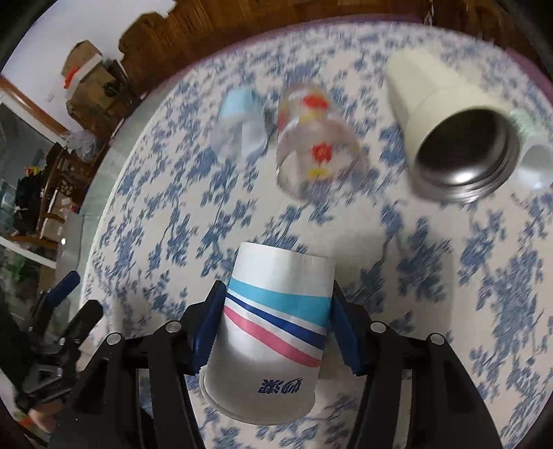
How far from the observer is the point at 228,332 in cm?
8.8

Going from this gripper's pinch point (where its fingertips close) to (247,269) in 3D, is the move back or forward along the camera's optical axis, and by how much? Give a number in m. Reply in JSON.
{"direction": "back", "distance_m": 0.034}

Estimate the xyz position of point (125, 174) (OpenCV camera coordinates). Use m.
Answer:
(-0.335, -0.130, 0.379)

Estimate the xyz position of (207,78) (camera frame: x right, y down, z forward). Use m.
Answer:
(-0.169, -0.386, 0.409)

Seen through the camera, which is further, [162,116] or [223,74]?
[162,116]

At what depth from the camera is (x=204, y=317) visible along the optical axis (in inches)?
3.17

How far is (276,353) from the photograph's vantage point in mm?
82

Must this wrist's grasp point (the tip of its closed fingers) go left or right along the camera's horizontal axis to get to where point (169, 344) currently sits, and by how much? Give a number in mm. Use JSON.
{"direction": "left", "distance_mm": 39}

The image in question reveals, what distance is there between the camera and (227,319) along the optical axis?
90 mm

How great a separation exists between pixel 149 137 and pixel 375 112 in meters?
0.468

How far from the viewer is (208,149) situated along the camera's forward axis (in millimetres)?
266

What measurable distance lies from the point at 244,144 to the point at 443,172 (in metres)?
0.200

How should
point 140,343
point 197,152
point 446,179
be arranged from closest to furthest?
point 140,343 < point 446,179 < point 197,152

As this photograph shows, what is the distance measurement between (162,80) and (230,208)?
5.626 feet

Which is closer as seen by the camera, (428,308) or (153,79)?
(428,308)

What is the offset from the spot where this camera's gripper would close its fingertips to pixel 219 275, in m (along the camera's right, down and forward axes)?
(-0.051, 0.002, 0.056)

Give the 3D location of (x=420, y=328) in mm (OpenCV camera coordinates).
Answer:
(98, 65, 108)

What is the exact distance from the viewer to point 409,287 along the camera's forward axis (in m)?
0.122

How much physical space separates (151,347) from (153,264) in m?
0.200

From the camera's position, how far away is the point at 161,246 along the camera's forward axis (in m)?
0.233

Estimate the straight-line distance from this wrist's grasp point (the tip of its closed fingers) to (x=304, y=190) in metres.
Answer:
0.094

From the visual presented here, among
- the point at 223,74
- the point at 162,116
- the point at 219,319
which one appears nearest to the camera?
the point at 219,319

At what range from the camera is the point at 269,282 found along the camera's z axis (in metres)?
0.089

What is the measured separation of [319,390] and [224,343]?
0.287 ft

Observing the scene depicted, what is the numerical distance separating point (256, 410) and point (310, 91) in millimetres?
223

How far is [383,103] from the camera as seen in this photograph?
183 mm

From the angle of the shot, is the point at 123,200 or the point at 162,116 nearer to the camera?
the point at 123,200
